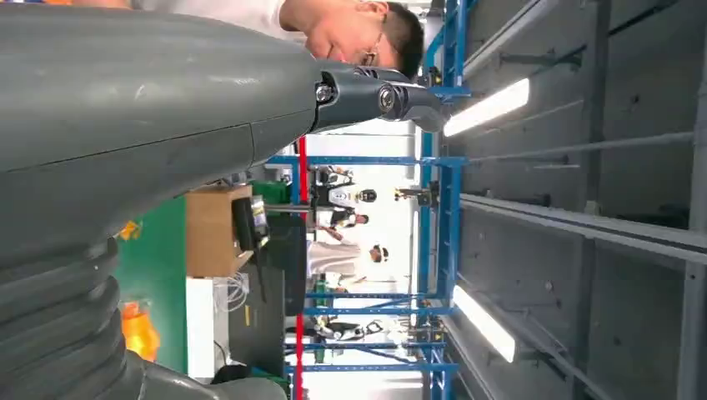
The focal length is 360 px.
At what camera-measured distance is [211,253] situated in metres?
0.849

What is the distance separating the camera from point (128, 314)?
0.556 metres
